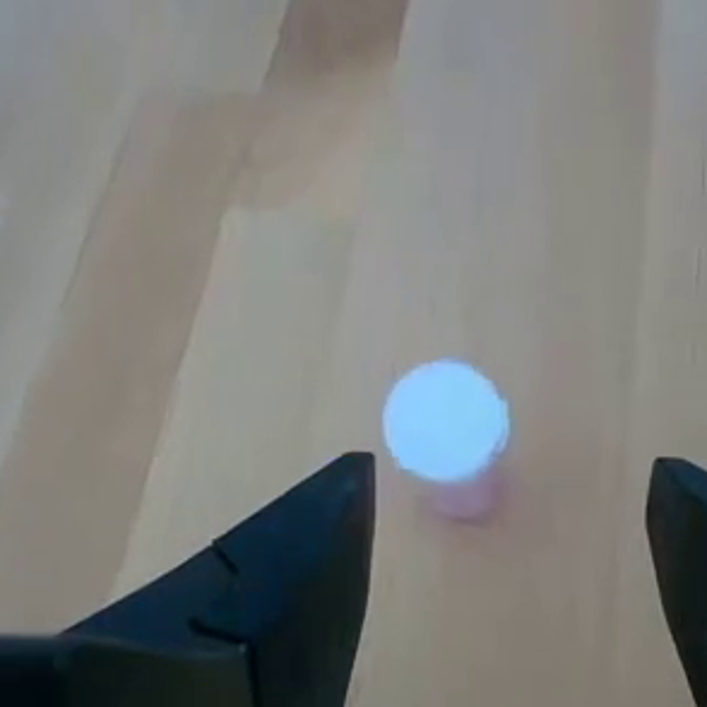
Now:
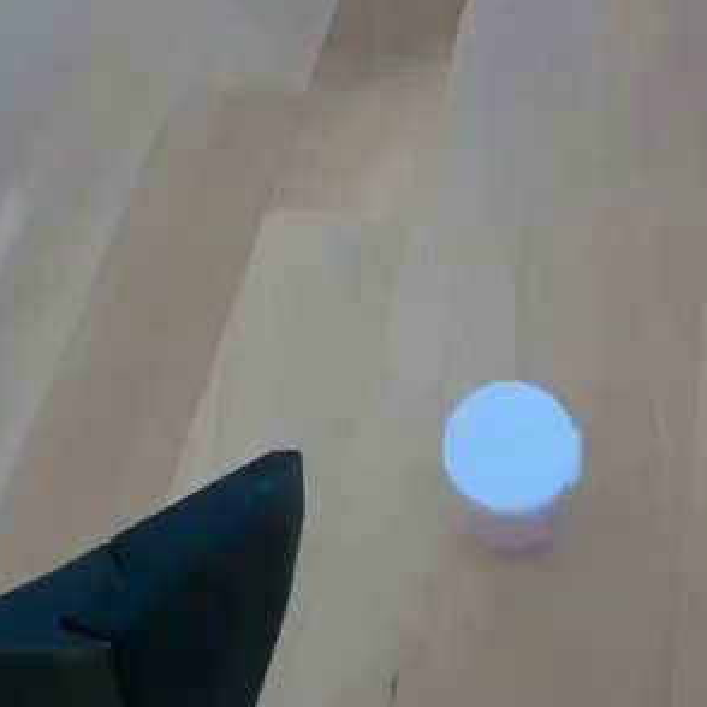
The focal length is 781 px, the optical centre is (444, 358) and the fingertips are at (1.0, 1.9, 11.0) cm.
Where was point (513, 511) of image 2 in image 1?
[453, 482]
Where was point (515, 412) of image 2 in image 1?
[446, 389]
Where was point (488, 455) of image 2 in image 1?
[426, 429]
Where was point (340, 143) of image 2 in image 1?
[293, 141]
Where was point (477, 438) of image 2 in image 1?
[414, 415]
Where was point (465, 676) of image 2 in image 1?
[420, 639]
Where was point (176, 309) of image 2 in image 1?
[146, 306]
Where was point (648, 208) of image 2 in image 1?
[582, 193]
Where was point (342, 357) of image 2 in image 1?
[299, 342]
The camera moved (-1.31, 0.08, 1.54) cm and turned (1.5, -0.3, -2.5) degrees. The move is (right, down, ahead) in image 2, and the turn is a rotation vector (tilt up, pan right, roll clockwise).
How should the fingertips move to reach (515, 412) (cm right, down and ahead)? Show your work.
In image 1: (446, 389)
Lens distortion: small
Corrected for the turn = (446, 389) rotated by (-1.5, 0.3, 2.5) degrees = (448, 410)
Disparity in x = 448 - 515 = -67 px
Pixels from centre = 448 - 444 = 4 px
Depth = (focal length × move right - pixels from centre × move ahead) / disparity = (781 × (-1.31) - 4 × 1.54) / (-67) = (-1023.11 - 6.16) / (-67) = -1029.27 / (-67) = 15.4 cm
Right of the camera = (x - centre x) × depth / focal length = (515 - 444) × 15.4 / 781 = 1.4 cm
Down from the camera = (y - centre y) × depth / focal length = (412 - 358) × 15.4 / 781 = 1.1 cm
From the fingertips = (right, down, depth) - fingertips = (1.4, 1.1, 15.4) - (1.0, 1.9, 11.0) = (0.4, -0.8, 4.4) cm
Between the fingers? no
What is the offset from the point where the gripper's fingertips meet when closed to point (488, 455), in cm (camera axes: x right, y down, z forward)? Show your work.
In image 1: (426, 429)
Lens distortion: small
Corrected for the turn = (426, 429) rotated by (-1.5, 0.3, 2.5) degrees = (427, 449)
Disparity in x = 427 - 488 = -61 px
Pixels from centre = 427 - 444 = -17 px
Depth = (focal length × move right - pixels from centre × move ahead) / disparity = (781 × (-1.31) - (-17) × 1.54) / (-61) = (-1023.11 - (-26.18)) / (-61) = -996.93 / (-61) = 16.3 cm
Right of the camera = (x - centre x) × depth / focal length = (488 - 444) × 16.3 / 781 = 0.9 cm
Down from the camera = (y - centre y) × depth / focal length = (455 - 358) × 16.3 / 781 = 2.0 cm
From the fingertips = (right, down, depth) - fingertips = (0.9, 2.0, 16.3) - (1.0, 1.9, 11.0) = (-0.1, 0.1, 5.3) cm
Between the fingers? no
